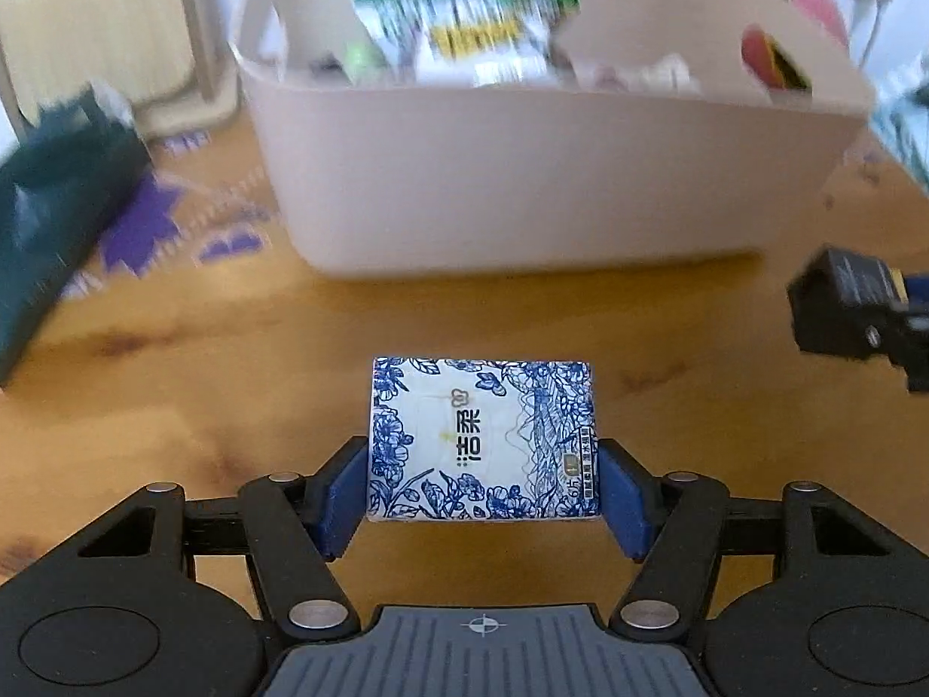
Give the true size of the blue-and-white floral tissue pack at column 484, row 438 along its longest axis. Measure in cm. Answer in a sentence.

The longest side of the blue-and-white floral tissue pack at column 484, row 438 is approximately 5.7 cm.

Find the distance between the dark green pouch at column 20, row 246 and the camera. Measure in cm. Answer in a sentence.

From the viewpoint of this photo, the dark green pouch at column 20, row 246 is 19.8 cm away.

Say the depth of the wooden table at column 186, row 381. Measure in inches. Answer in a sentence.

The wooden table at column 186, row 381 appears at a camera distance of 8.5 in.

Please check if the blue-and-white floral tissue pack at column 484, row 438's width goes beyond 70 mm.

nope

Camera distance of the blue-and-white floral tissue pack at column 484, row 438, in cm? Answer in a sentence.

The blue-and-white floral tissue pack at column 484, row 438 lies at roughly 13.5 cm from the camera.

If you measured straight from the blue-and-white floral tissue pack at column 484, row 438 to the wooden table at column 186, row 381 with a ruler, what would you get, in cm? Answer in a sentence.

Going straight from the blue-and-white floral tissue pack at column 484, row 438 to the wooden table at column 186, row 381 covers 15.0 cm.

